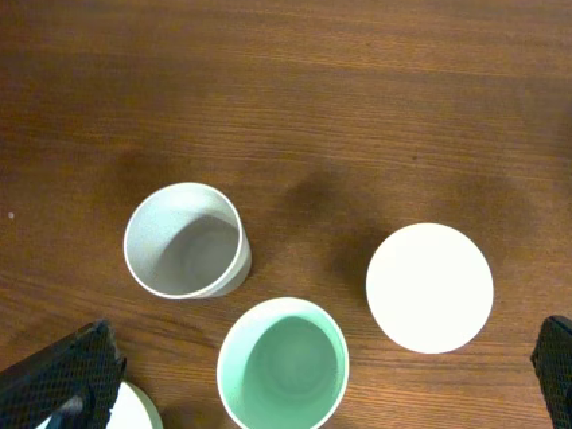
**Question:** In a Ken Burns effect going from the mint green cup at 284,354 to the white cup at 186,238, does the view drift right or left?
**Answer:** left

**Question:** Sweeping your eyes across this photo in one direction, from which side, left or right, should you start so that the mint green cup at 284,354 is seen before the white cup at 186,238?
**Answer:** right

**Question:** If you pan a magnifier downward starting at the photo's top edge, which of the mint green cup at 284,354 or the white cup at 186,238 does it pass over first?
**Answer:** the white cup

